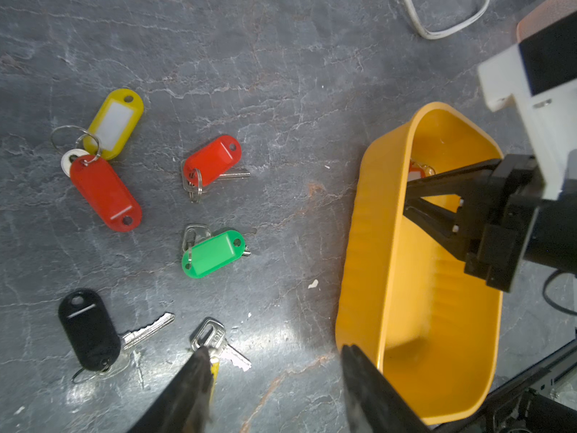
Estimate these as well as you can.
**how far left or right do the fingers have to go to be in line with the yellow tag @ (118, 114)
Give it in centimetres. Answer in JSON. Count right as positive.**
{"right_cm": -10.1}

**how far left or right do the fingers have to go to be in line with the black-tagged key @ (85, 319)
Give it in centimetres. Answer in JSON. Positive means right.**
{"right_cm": -11.8}

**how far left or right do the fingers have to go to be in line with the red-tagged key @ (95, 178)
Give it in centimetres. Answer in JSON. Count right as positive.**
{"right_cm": -11.0}

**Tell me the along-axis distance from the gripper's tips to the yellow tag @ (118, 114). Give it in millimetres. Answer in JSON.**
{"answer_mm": 104}

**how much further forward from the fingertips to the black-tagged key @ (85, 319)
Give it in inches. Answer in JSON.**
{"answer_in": 1.7}

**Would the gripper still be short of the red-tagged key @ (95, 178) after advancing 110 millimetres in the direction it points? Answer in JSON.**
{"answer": false}

